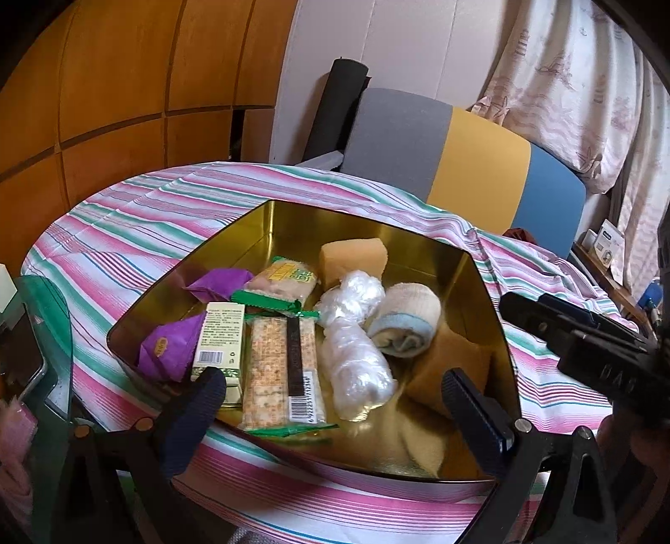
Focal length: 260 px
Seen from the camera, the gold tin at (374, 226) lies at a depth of 12.6 inches.
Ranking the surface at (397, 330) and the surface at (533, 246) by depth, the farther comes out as the surface at (533, 246).
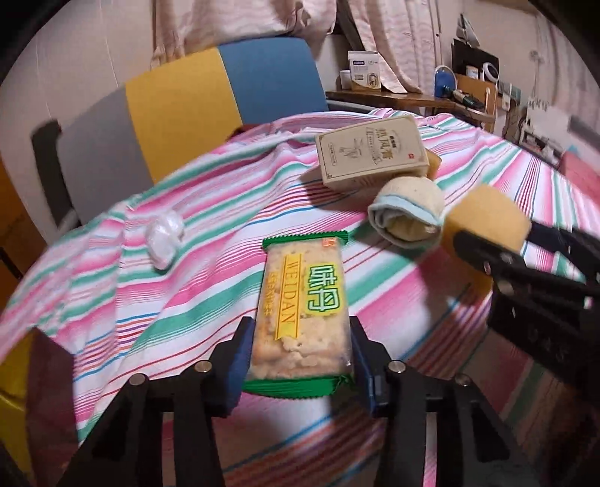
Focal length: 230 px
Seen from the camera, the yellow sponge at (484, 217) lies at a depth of 4.4 inches.
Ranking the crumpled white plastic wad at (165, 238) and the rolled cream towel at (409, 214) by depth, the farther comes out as the crumpled white plastic wad.
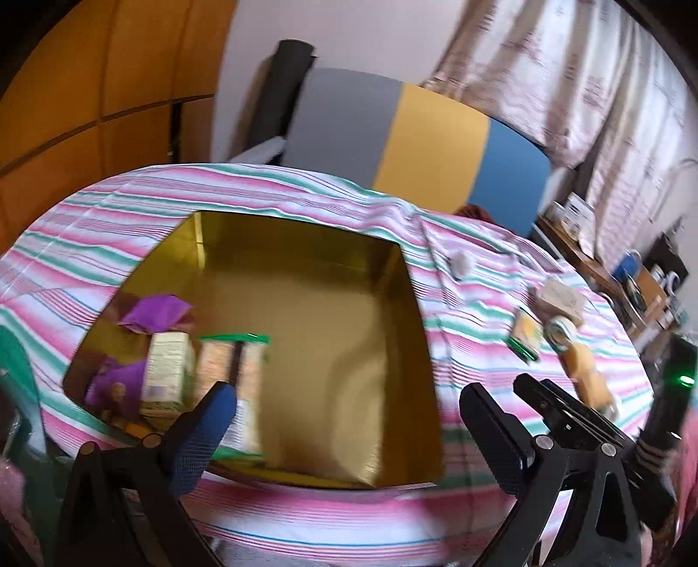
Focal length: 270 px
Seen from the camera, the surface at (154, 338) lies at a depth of 6.7 inches.
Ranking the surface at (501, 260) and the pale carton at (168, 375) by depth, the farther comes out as the surface at (501, 260).
